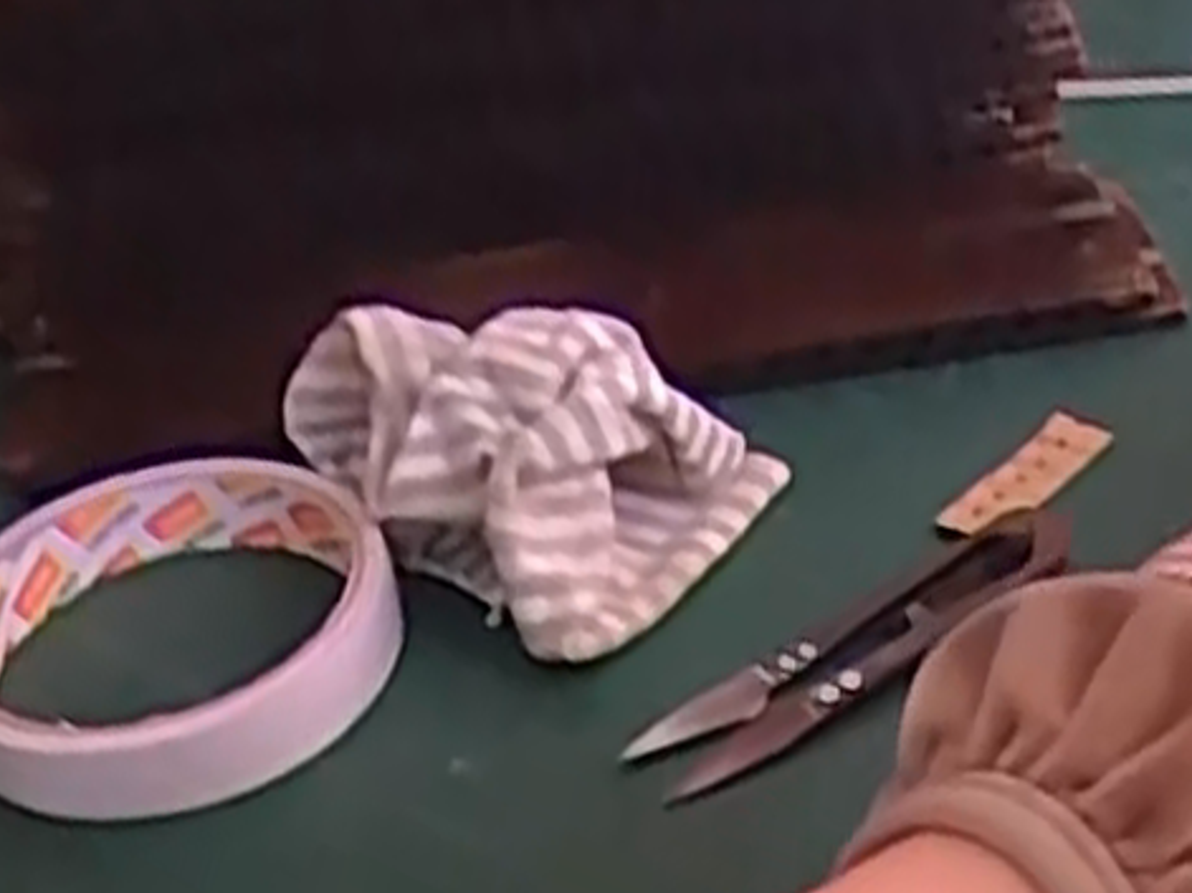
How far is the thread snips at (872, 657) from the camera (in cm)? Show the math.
Edge pixels: (631, 762), (1058, 512)
Real size: about 9.7 cm
Size in the image = sqrt((1058 - 631)^2 + (762 - 512)^2) = 495 px
Focal length: about 1990 px
Depth = focal length * real size / size in the image = 1990 * 9.7 / 495 = 39.0 cm
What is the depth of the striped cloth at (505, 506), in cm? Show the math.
Edge pixels: (345, 308), (680, 602)
Real size: about 9.6 cm
Size in the image = sqrt((680 - 345)^2 + (602 - 308)^2) = 446 px
Depth = focal length * real size / size in the image = 1990 * 9.6 / 446 = 42.8 cm
